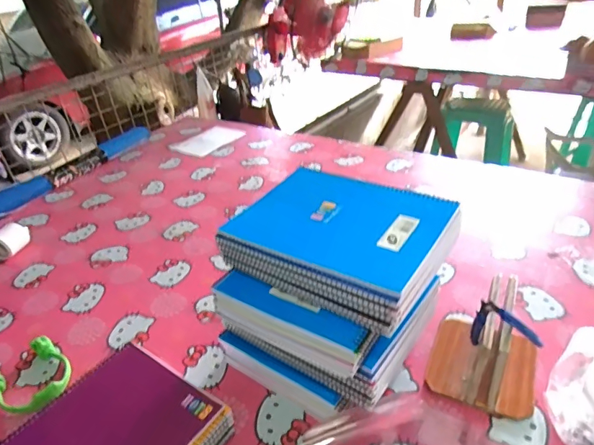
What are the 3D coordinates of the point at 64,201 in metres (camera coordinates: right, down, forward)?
(-0.647, -0.057, 1.209)

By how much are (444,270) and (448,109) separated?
1.749 m

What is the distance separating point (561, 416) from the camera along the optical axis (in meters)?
0.542

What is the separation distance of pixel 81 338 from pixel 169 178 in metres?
0.582

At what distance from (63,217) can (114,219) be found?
0.162 m

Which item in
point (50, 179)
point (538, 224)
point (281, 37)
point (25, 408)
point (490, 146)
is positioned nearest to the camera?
point (25, 408)

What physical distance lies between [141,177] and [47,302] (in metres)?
0.505

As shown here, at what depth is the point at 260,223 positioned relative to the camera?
23.74 inches

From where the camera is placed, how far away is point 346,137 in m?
2.898

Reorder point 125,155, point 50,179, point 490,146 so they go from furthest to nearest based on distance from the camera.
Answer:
point 490,146
point 125,155
point 50,179

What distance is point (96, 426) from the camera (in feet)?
1.813

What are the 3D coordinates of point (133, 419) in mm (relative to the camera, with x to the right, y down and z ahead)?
(-212, 256, 567)

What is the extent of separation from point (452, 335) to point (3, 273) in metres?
0.898

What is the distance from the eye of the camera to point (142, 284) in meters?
0.856

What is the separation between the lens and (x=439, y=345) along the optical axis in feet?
2.194

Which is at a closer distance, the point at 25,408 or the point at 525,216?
the point at 25,408

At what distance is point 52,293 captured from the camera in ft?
2.777

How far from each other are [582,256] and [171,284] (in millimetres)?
776

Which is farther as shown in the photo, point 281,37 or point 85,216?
point 281,37

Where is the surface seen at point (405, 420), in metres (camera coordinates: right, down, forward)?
(0.141, 0.259, 0.578)

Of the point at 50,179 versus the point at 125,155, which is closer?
the point at 50,179

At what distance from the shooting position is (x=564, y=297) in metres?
0.746

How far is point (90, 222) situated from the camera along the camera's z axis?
1.079 meters
